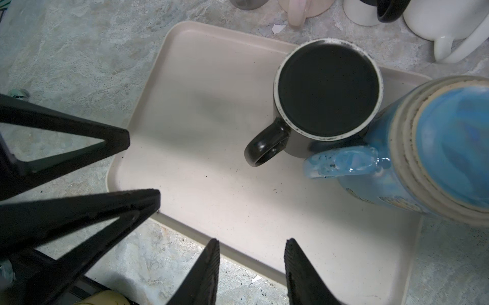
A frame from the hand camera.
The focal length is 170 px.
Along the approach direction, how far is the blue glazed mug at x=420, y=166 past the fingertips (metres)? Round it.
Something like 0.02 m.
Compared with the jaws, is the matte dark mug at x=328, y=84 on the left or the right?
Pretty sure it's right.
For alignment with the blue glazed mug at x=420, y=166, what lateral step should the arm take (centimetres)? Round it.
For the blue glazed mug at x=420, y=166: 10 cm to the right.
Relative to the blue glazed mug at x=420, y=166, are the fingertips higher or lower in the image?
In the image, the fingertips appear lower than the blue glazed mug at x=420, y=166.
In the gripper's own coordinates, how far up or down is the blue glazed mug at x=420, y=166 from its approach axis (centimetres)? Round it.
The up/down offset of the blue glazed mug at x=420, y=166 from the tool axis, in the end effector's frame, is 4 cm up.
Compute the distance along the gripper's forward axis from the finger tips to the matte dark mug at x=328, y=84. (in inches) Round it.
The matte dark mug at x=328, y=84 is 3 in ahead.
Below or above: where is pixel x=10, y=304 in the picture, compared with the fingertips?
Pixel x=10, y=304 appears below the fingertips in the picture.
